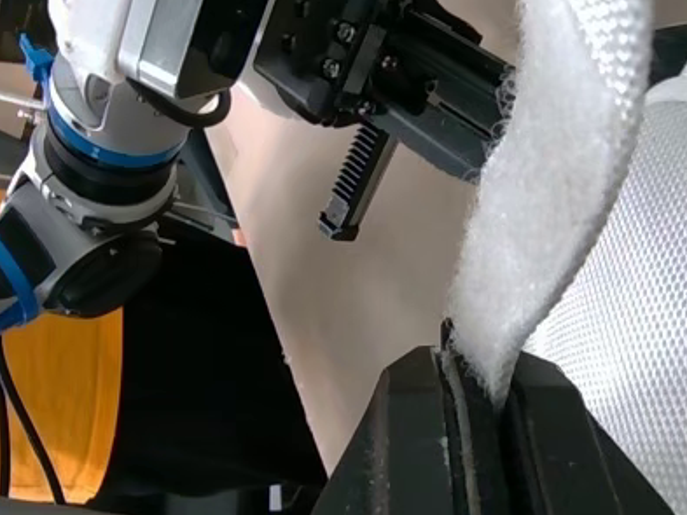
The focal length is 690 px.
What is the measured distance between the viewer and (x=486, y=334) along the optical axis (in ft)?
0.241

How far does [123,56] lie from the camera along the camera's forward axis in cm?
16.5

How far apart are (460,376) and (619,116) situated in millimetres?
32

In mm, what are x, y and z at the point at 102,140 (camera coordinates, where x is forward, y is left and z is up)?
(295, 98, 47)

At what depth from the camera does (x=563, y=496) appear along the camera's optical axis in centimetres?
5.9

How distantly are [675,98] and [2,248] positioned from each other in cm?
30.9

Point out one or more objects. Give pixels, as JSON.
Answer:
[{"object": "white webbing strap", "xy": [544, 175]}]

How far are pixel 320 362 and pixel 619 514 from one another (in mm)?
262

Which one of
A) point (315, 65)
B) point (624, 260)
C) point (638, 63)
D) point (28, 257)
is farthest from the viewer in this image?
point (28, 257)

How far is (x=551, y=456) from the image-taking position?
0.203 feet

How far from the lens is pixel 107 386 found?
703 mm

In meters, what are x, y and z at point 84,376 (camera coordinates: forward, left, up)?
(0.694, 0.253, -0.118)

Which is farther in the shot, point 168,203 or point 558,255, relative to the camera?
point 168,203

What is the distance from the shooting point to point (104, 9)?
6.28 inches

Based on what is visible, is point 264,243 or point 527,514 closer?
point 527,514

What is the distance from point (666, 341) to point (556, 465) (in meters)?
0.065

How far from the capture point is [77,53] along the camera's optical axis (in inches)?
6.59

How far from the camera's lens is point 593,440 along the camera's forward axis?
0.211 feet
